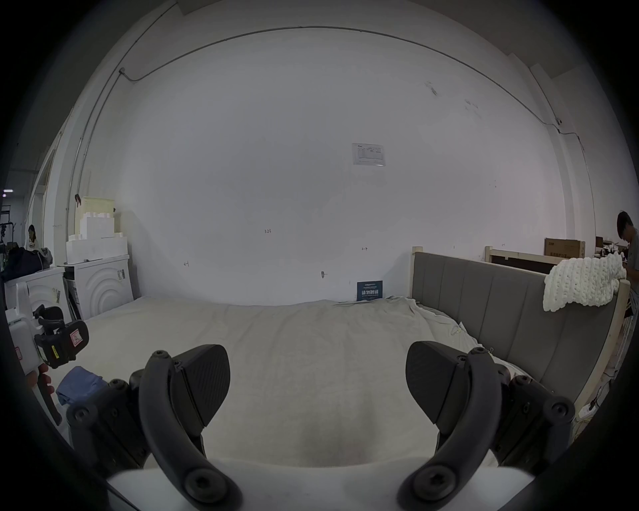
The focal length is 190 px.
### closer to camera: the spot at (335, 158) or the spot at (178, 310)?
The spot at (178, 310)

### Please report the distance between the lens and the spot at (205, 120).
41.1 inches

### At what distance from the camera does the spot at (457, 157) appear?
45.8 inches

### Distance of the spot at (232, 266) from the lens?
46.4 inches

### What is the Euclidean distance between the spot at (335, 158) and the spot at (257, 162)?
20.6 inches

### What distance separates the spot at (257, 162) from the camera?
43.9 inches

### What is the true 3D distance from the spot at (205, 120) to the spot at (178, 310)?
54.8 inches

